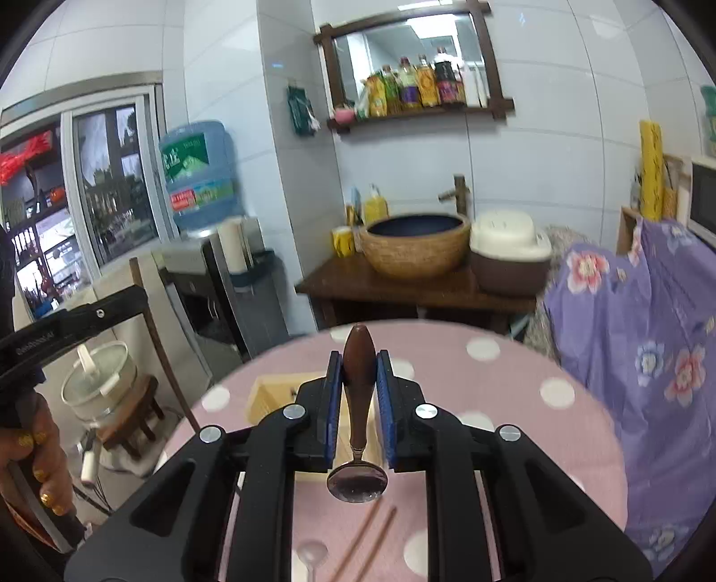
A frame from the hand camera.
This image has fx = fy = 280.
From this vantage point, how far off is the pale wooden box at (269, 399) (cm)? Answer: about 31.4 centimetres
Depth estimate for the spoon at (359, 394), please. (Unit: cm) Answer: about 11.5 centimetres
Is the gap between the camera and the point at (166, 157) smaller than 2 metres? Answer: yes
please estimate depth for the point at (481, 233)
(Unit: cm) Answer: about 63.8 centimetres
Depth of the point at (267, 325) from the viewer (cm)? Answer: about 108.9 centimetres
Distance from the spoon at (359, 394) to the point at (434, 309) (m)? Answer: about 0.822 metres
